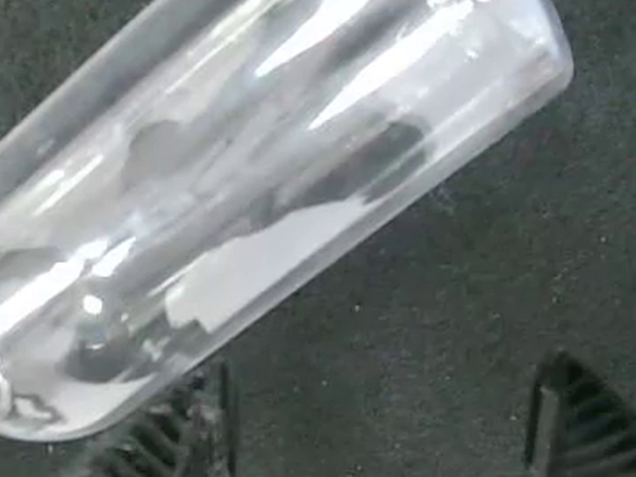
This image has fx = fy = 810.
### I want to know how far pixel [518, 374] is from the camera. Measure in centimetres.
15.3 centimetres

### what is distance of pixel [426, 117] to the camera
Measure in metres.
0.101 metres

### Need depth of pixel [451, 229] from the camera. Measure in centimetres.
14.0 centimetres

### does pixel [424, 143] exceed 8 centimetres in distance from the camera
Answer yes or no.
yes

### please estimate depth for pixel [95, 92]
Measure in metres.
0.121 metres

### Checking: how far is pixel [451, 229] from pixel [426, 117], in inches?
1.7 inches

